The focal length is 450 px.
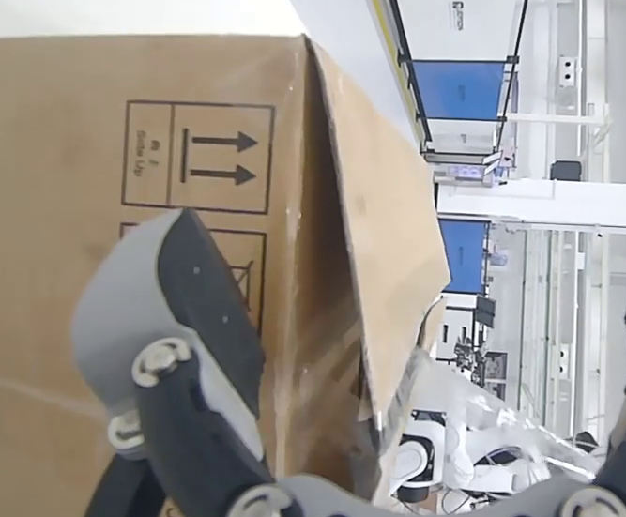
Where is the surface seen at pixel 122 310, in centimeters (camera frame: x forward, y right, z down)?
(9.3, -3.4, 0.9)

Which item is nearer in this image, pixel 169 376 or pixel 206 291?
pixel 169 376

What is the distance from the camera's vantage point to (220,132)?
5.27 inches

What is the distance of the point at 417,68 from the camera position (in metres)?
3.965

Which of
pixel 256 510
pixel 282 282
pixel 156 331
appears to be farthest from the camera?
pixel 282 282

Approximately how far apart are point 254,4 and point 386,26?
3.421 metres

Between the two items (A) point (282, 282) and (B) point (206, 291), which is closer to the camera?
(B) point (206, 291)

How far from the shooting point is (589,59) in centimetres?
522.0

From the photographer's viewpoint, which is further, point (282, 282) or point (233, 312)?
point (282, 282)

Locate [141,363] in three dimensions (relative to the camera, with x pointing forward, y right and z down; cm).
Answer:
(8.6, -2.8, 1.7)

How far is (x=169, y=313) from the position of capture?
0.297 feet

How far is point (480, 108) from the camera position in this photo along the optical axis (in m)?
4.458

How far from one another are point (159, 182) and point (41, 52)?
0.191ft

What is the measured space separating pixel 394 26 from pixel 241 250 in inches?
157.22

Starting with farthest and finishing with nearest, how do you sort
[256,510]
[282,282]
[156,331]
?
[282,282] > [156,331] > [256,510]

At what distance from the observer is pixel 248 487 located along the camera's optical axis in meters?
0.073

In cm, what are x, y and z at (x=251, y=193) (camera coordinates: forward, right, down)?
(13.1, -1.7, -1.8)

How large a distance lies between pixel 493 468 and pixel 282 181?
1.979 meters

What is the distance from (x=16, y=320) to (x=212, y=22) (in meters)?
0.283

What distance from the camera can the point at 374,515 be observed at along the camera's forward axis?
0.063 meters

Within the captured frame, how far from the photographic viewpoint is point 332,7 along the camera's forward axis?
235.7 cm

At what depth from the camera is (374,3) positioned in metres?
3.014

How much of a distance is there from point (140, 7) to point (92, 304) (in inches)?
10.18
